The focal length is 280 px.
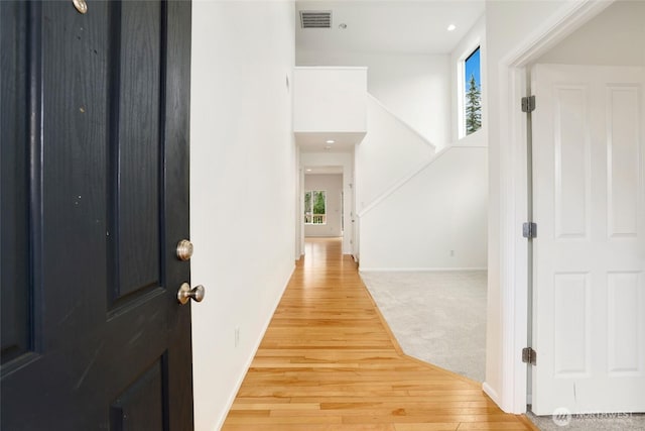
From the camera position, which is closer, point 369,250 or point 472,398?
point 472,398

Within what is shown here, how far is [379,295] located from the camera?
3.83 m

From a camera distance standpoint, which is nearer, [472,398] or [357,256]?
[472,398]

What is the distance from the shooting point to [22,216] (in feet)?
1.34

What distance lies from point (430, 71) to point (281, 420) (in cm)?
915

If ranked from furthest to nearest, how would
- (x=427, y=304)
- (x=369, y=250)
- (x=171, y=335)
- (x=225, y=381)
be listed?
(x=369, y=250) → (x=427, y=304) → (x=225, y=381) → (x=171, y=335)

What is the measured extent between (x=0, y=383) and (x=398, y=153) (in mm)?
6878

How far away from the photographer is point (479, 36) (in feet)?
22.4

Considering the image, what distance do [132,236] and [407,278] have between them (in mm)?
4673

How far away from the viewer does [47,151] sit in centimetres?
44

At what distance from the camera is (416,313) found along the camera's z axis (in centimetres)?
317

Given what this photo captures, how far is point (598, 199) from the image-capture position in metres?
1.59

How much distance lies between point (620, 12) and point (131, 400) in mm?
2786

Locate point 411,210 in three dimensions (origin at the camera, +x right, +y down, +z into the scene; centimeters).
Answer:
(168, -9, 534)

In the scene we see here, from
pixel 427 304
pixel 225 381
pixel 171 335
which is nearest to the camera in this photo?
pixel 171 335

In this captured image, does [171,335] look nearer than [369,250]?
Yes

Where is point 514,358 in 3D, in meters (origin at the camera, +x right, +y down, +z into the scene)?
(1.10, 0.82, 1.62)

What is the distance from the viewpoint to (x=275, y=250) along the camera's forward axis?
3.33 meters

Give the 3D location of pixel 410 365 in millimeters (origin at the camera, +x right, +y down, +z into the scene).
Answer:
(648, 1104, 2090)

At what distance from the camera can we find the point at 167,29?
2.57 feet

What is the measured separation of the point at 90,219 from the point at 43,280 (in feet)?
0.42

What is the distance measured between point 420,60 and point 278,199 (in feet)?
23.5

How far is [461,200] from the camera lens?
5.32 m
